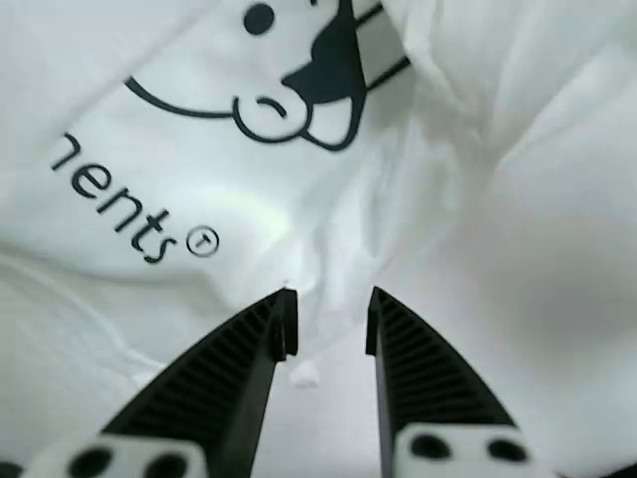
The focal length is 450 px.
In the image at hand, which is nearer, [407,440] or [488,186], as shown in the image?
[407,440]

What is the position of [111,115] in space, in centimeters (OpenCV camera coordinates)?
(-7.9, -4.7, 17.2)

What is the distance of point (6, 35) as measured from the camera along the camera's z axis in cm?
16.1

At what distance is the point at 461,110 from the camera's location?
17.1 cm

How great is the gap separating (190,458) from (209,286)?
0.134 metres

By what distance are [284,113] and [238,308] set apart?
0.090 m

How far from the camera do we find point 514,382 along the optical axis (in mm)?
222

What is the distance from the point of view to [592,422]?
0.232 meters

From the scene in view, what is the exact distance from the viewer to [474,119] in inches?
6.79

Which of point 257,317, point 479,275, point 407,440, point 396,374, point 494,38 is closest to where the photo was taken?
point 407,440

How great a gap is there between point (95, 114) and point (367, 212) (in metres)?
0.113

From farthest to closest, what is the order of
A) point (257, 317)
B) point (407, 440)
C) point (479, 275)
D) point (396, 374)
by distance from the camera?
point (479, 275)
point (257, 317)
point (396, 374)
point (407, 440)

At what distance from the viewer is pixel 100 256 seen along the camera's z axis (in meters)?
0.195

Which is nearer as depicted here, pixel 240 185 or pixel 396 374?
pixel 396 374

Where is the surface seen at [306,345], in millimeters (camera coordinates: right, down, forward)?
(-6, 50, 214)

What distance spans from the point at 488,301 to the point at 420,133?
84 millimetres

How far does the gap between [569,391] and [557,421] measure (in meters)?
0.020

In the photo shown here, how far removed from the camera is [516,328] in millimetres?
210

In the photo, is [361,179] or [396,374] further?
[361,179]

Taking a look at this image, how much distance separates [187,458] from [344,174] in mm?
130

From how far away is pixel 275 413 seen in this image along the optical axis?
0.231 meters

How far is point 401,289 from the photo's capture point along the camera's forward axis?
0.664ft

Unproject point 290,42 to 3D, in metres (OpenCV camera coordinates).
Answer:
(-0.010, -0.071, 0.163)
